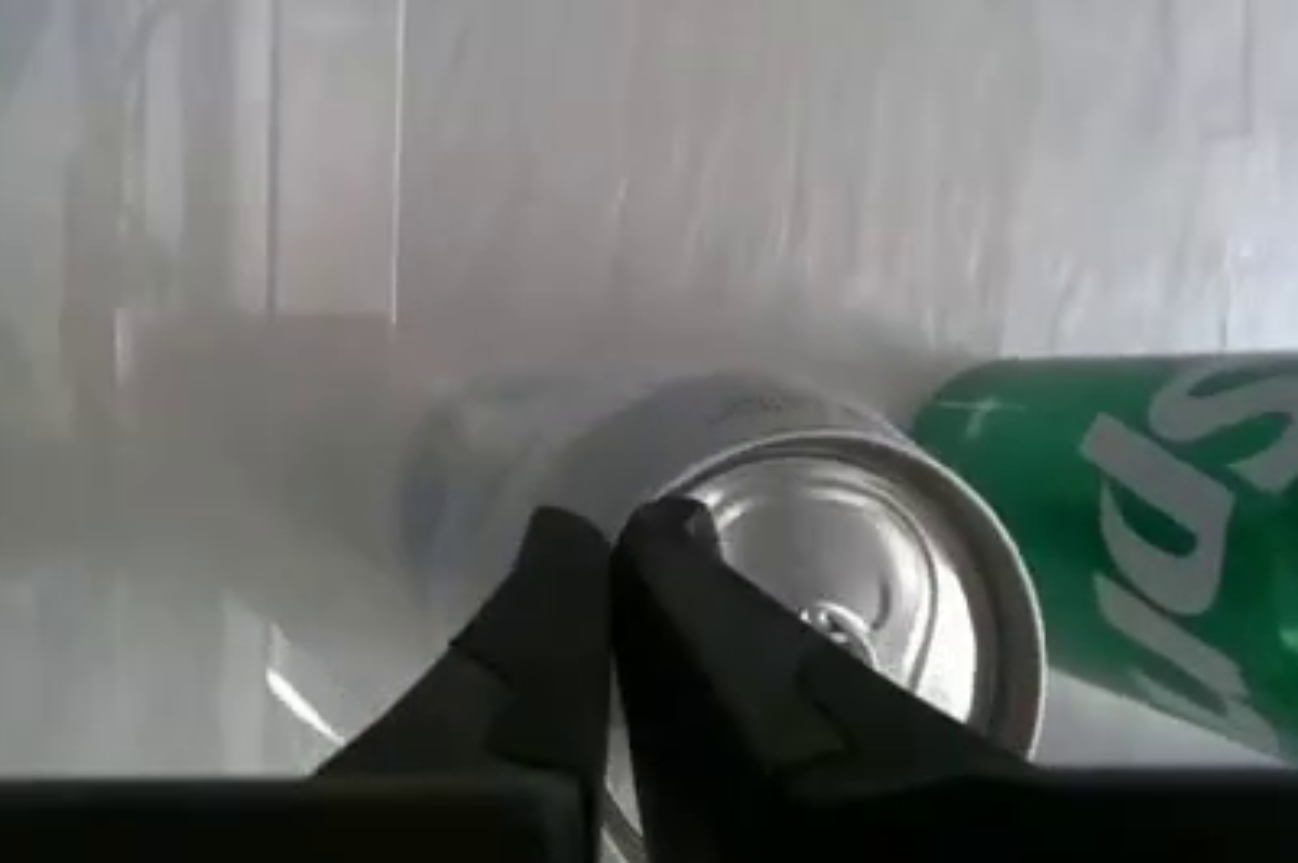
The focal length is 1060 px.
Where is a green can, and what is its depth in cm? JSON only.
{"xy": [1260, 504], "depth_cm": 14.5}
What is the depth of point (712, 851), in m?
0.069
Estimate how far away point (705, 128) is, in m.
0.234
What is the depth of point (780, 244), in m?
0.238
